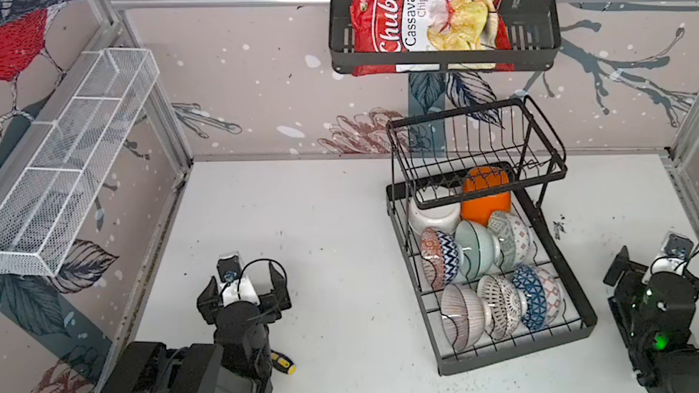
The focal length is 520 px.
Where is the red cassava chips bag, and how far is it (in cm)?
(393, 11), 89.6 cm
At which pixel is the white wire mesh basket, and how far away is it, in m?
(36, 225), 0.717 m
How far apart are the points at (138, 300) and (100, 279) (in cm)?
10.9
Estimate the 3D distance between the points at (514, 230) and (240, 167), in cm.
66.9
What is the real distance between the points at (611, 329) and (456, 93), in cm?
58.1
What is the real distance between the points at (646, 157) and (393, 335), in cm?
74.6
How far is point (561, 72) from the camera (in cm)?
110.7
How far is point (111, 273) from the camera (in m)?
0.99
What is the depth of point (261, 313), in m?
0.82
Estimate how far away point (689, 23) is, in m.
1.02
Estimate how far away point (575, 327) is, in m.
0.94
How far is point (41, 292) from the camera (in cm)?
81.2
